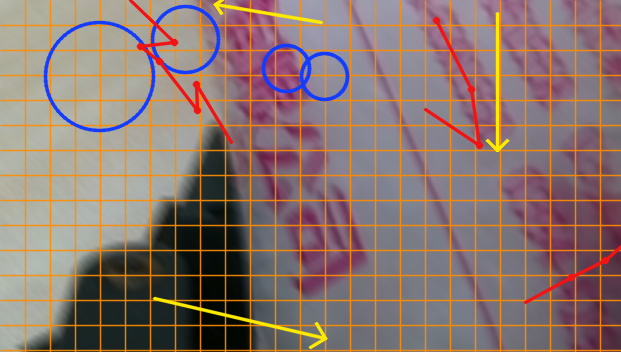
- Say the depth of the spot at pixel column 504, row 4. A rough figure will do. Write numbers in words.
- sixty-one millimetres
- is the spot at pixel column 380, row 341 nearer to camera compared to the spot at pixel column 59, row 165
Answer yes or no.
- yes
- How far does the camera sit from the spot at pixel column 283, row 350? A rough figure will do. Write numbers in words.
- sixty-six millimetres
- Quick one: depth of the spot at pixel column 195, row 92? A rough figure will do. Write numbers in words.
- one hundred twenty-nine millimetres
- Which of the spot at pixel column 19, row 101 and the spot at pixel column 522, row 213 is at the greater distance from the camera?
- the spot at pixel column 19, row 101
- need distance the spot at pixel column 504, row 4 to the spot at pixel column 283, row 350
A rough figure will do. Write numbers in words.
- forty millimetres
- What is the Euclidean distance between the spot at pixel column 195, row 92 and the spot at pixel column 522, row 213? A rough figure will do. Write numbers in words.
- eighty-six millimetres
